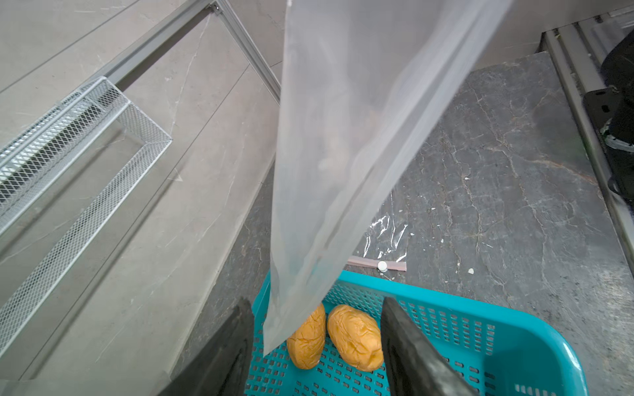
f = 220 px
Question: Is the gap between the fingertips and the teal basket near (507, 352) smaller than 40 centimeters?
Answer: yes

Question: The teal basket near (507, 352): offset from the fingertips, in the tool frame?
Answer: right 20.2 centimeters; down 16.3 centimeters; forward 7.4 centimeters

